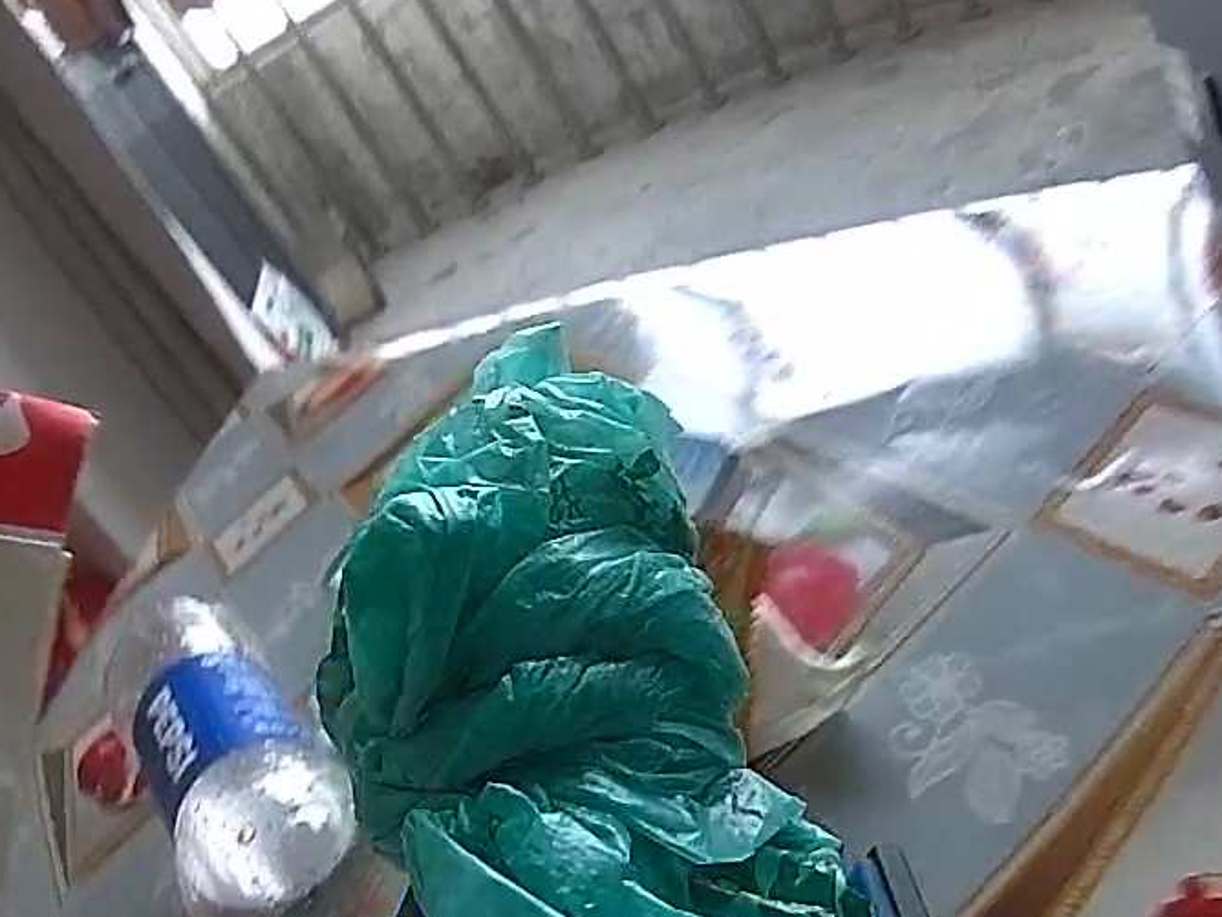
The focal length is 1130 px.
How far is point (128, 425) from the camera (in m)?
1.427
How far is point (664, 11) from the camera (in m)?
2.149
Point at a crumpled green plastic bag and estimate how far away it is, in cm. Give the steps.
Position in the image: (610, 764)
Opposite edges: (408, 879), (743, 745)
Size in the image = sqrt((743 - 408)**2 + (879 - 745)**2) = 361 px
Actual size ~ 3.5 cm
Depth = focal length * actual size / size in the image = 1130 * 3.5 / 361 = 11.0 cm
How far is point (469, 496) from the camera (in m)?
0.112
